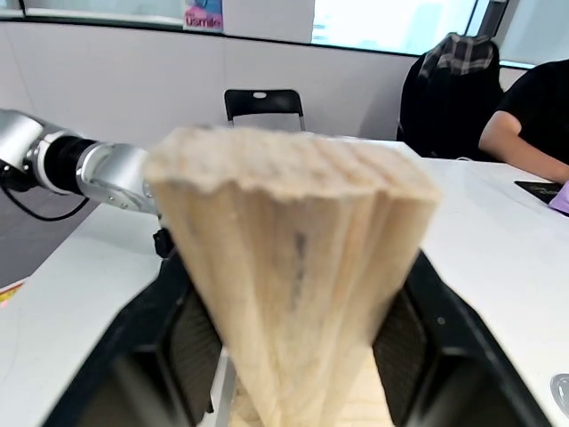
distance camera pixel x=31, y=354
23.5 cm
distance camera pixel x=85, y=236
36.8 cm
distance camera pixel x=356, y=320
6.7 cm
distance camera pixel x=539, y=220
45.6 cm
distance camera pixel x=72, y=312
27.2 cm
